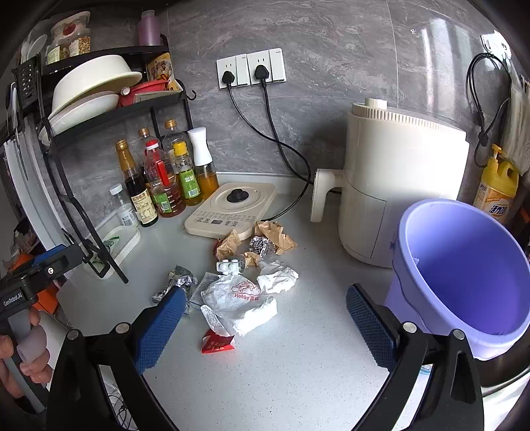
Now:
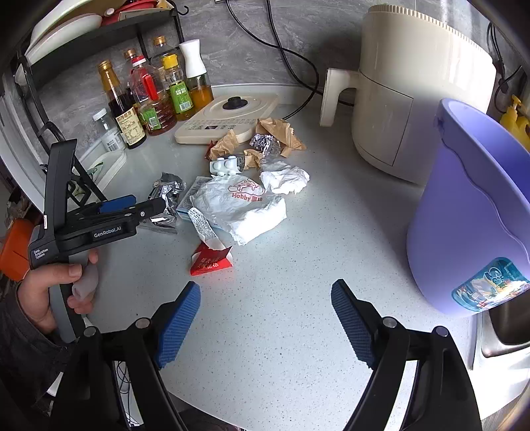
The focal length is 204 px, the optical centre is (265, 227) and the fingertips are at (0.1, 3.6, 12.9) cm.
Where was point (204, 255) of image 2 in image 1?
[212, 339]
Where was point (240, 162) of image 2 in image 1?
[242, 264]
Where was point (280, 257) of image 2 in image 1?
[271, 343]
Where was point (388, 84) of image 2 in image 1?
[365, 190]
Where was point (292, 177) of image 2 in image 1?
[283, 278]
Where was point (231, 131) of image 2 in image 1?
[234, 231]
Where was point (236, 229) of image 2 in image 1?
[238, 325]
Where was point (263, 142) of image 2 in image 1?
[260, 244]
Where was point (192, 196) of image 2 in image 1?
[203, 292]
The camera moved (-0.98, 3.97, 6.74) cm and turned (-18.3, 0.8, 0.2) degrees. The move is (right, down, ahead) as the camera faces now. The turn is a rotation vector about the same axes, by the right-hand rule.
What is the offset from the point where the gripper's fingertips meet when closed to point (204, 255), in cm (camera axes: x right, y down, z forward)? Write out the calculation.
In image 1: (212, 339)
Lens distortion: too large to triangulate
Depth ≈ 21.0 cm
Right of the camera ≈ -6.5 cm
Down from the camera ≈ 3.0 cm
Offset = (right, down, depth) − fingertips = (-6.5, 3.0, 21.0) − (0.1, 3.6, 12.9) = (-6.6, -0.6, 8.1) cm
Between the fingers? no
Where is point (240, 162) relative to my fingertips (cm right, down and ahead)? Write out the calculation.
In image 1: (242, 264)
Lens distortion: too large to triangulate
Depth ≈ 24.9 cm
Right of the camera ≈ -3.1 cm
Down from the camera ≈ -8.3 cm
Offset = (right, down, depth) − fingertips = (-3.1, -8.3, 24.9) − (0.1, 3.6, 12.9) = (-3.2, -11.9, 12.0) cm
Between the fingers? no
